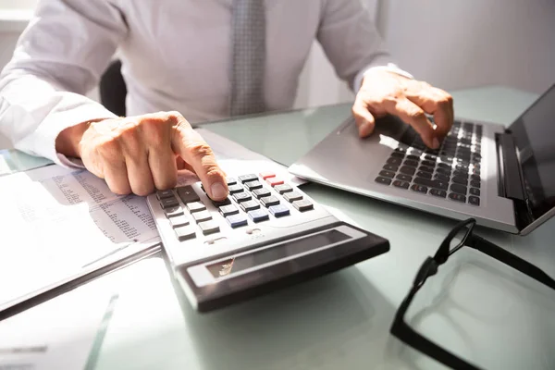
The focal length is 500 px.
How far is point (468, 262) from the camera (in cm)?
39.5
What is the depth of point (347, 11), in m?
0.896
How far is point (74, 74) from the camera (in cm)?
65.4
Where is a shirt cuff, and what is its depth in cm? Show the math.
Pixel: (378, 67)
Endpoints: (354, 79), (405, 70)
Apparent span = sqrt((405 - 354)^2 + (79 - 70)^2) = 52 px
True span: about 8.8 cm
Depth = focal length * true span / apparent span = 500 * 8.8 / 52 = 84.6 cm
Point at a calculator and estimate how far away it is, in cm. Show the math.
Pixel: (252, 239)
Endpoints: (160, 235), (388, 242)
Apparent span = sqrt((388 - 160)^2 + (242 - 235)^2) = 228 px
True span: about 16.6 cm
Depth = focal length * true span / apparent span = 500 * 16.6 / 228 = 36.4 cm
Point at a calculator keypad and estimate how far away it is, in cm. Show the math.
Pixel: (234, 207)
Endpoints: (166, 215), (304, 196)
Apparent span = sqrt((304 - 166)^2 + (215 - 196)^2) = 139 px
True span: about 11.5 cm
Depth = focal length * true span / apparent span = 500 * 11.5 / 139 = 41.4 cm
